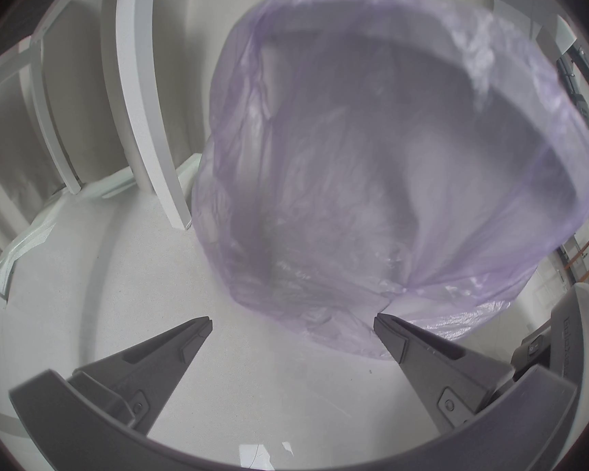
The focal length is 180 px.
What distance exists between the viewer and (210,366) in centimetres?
15.5

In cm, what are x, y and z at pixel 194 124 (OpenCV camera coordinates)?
(-20.6, -23.1, 29.8)

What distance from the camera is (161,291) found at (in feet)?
0.62

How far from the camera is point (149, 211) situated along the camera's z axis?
0.851ft

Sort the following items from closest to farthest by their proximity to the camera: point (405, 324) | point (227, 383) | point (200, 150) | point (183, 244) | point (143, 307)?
point (405, 324)
point (227, 383)
point (143, 307)
point (183, 244)
point (200, 150)

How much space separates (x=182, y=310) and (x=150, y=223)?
165 mm

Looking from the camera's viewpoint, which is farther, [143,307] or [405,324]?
[143,307]

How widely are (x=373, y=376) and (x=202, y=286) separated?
246 millimetres

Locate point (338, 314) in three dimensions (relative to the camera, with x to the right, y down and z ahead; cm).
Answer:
(5.8, 10.4, 21.9)

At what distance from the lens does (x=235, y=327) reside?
18.7cm

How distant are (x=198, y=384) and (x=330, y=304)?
184 millimetres

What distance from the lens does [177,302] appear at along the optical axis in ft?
0.61

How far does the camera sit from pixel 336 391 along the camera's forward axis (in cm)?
16.1

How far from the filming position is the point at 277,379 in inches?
6.37

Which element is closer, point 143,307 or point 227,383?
point 227,383

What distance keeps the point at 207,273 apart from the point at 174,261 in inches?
2.19

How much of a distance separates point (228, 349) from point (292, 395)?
0.09 m

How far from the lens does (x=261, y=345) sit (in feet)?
0.60

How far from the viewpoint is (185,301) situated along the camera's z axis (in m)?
0.19

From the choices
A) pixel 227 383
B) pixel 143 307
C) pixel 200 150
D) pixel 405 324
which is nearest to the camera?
pixel 405 324

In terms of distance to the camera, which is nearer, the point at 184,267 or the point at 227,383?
the point at 227,383

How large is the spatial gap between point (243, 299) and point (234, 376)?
0.09 metres

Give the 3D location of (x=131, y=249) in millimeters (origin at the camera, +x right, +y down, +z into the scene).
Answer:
(-248, 23, 209)
